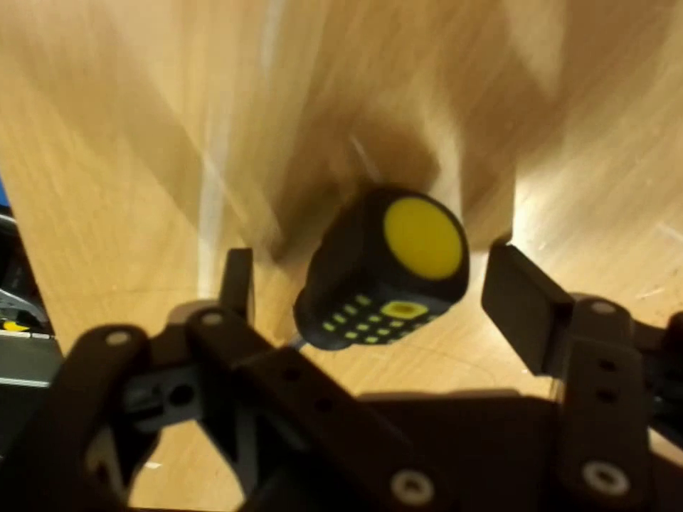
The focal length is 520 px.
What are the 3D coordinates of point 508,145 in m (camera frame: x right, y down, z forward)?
(0.044, -0.029, 0.143)

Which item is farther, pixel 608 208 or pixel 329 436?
pixel 608 208

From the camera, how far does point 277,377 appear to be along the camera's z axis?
3.45 inches

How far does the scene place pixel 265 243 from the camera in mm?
167

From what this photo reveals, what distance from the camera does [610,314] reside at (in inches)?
4.79

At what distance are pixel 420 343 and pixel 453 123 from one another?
0.105 metres

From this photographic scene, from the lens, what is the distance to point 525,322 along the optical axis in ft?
0.472

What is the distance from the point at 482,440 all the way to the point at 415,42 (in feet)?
0.280

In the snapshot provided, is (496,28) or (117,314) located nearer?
(496,28)

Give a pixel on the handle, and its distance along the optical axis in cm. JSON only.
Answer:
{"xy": [385, 270], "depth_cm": 12.6}

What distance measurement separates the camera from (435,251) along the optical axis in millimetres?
135

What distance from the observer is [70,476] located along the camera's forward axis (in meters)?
0.072

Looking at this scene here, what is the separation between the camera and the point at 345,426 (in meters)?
0.077

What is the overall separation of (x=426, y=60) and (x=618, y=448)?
0.290 feet

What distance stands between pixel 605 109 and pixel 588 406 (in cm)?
8.3

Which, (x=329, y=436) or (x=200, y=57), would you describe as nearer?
(x=329, y=436)

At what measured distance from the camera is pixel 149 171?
143mm

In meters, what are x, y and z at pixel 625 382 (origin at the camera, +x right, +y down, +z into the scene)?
(0.047, 0.021, 0.092)
